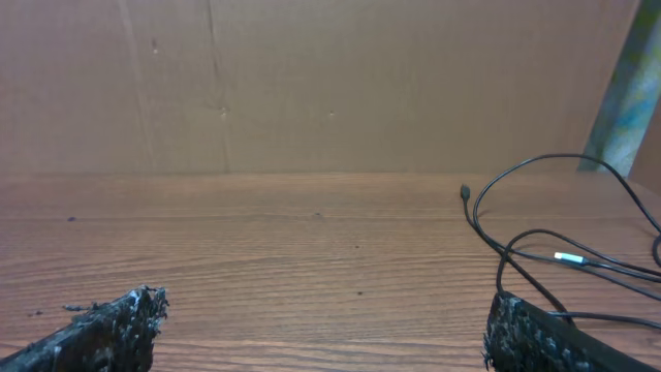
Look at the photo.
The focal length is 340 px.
* **camera-to-spot at (333, 154) distance (cm):** 62.7
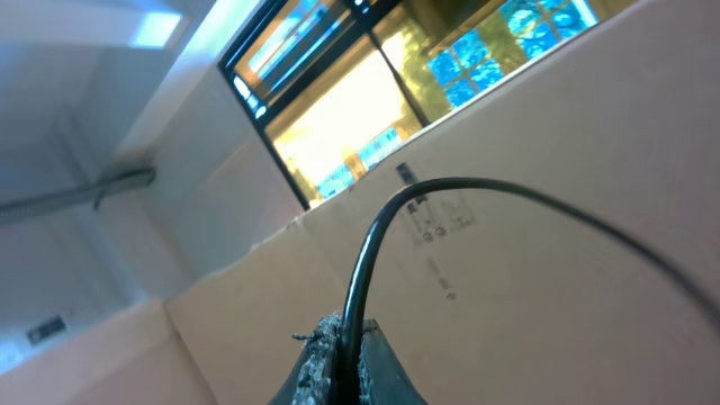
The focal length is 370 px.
* **camera-to-spot at (84, 230) distance (cm):** 329.6
